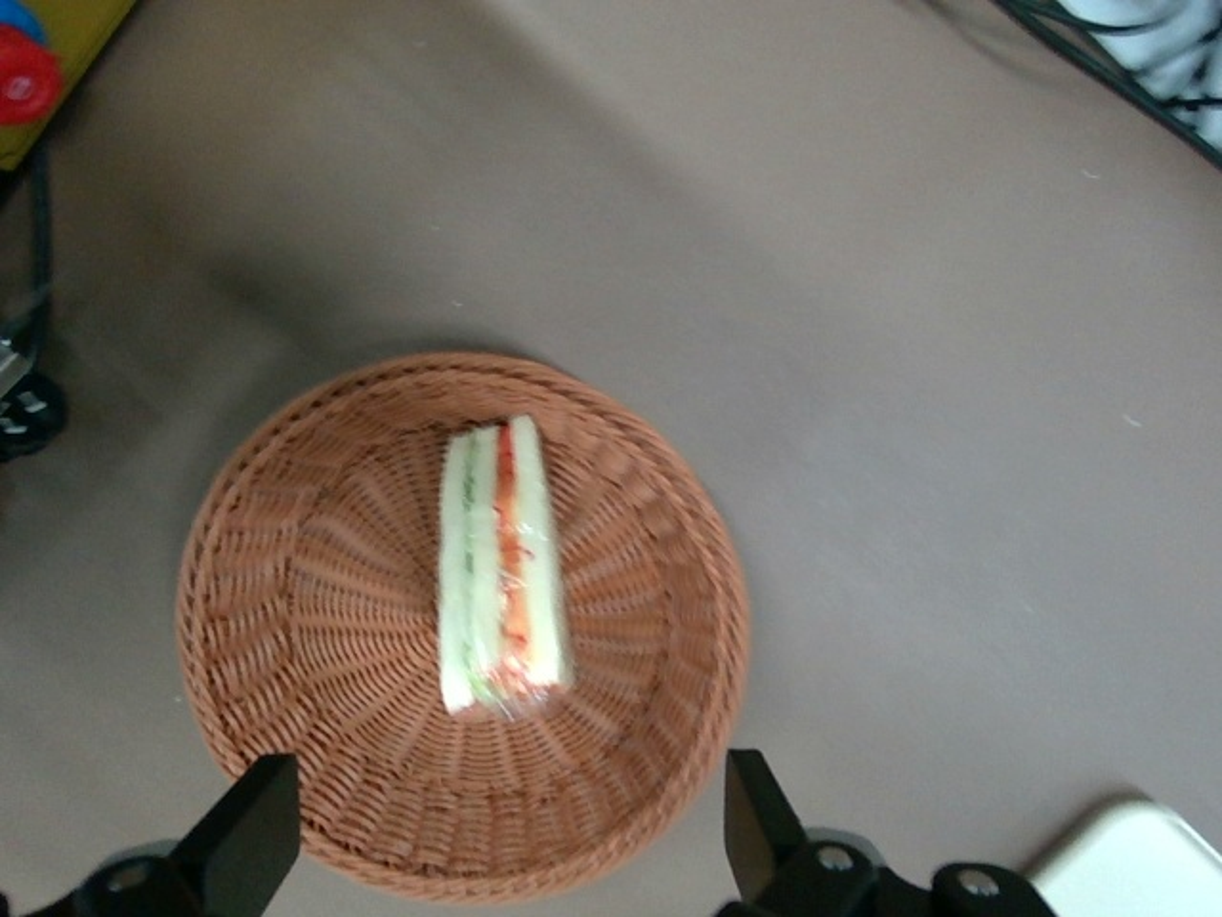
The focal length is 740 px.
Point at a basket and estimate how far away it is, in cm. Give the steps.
Location: (268, 572)
Endpoints: (258, 430), (670, 821)
Size in the image = √((670 - 258)² + (821 - 430)²) = 568 px
True size ≈ 28.9 cm
Depth = focal length × true size / size in the image = 740 × 28.9 / 568 = 37.7 cm
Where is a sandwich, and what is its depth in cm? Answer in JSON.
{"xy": [503, 568], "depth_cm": 32.5}
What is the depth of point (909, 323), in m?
0.407
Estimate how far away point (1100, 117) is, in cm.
39.3
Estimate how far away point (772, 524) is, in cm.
42.2
